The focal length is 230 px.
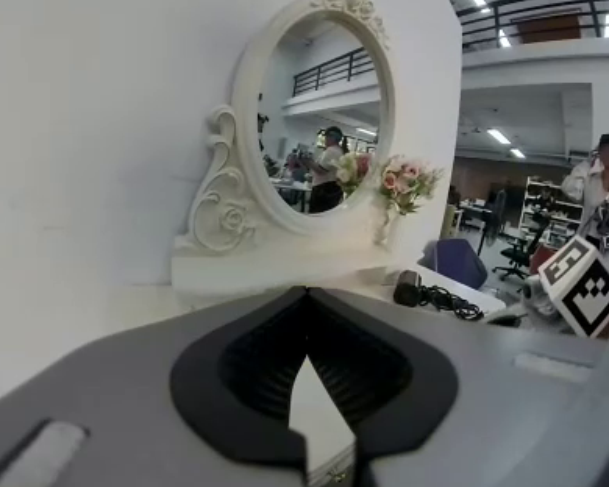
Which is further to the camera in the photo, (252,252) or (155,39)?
(252,252)

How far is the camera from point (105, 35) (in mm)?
250

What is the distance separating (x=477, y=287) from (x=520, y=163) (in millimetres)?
5416

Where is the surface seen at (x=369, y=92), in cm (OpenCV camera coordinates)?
(20.5, -45.2, 60.7)

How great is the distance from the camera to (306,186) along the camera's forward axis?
0.615m

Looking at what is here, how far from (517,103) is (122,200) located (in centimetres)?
422.5

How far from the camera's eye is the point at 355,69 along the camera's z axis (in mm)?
548

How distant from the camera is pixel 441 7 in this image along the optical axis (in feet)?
2.167

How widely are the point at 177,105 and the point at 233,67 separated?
5.78 inches

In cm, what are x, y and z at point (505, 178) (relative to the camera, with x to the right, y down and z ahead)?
(473.0, -124.4, 442.3)

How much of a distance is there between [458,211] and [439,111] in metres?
5.707

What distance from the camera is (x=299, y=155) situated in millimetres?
568

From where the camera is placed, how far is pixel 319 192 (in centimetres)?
65.0

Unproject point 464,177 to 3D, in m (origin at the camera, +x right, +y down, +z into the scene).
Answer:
(4.180, -1.523, 5.274)

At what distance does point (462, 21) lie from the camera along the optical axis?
1.890 metres

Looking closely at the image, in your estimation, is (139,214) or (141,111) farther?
(139,214)

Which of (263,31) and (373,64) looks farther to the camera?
(373,64)

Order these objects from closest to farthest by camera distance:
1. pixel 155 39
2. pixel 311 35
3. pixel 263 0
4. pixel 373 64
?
pixel 155 39 < pixel 263 0 < pixel 311 35 < pixel 373 64

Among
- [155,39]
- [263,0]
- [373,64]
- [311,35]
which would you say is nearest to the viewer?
[155,39]

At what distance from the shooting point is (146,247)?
0.472 metres

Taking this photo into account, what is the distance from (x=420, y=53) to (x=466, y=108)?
3668 mm

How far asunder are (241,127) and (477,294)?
845 mm

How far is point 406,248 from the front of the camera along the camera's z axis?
1.010 metres
